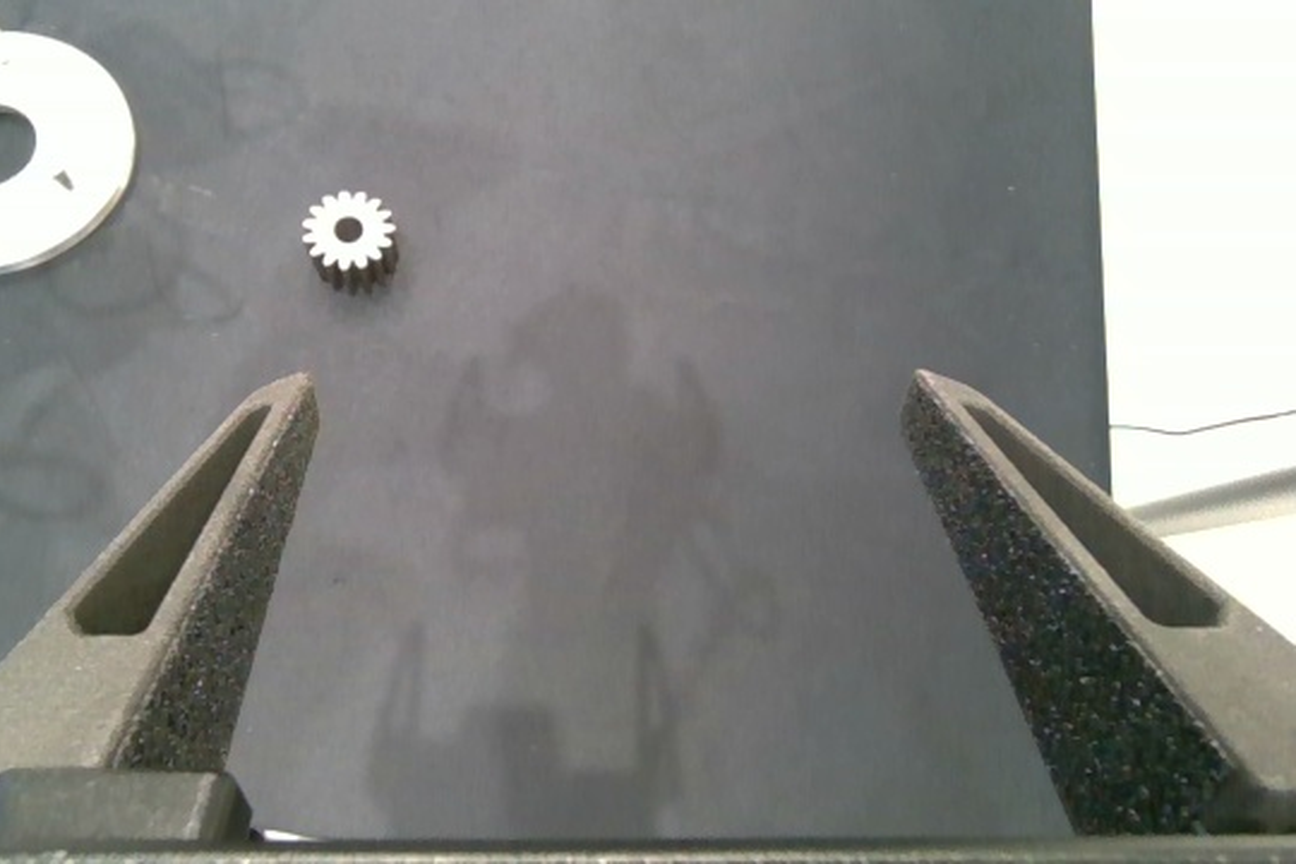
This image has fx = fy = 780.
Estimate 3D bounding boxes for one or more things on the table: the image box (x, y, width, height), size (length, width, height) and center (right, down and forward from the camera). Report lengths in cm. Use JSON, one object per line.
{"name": "small metal gear", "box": [302, 190, 96, 100], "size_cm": [4.1, 4.1, 2.5], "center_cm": [-14.3, -9.1, 36.4]}

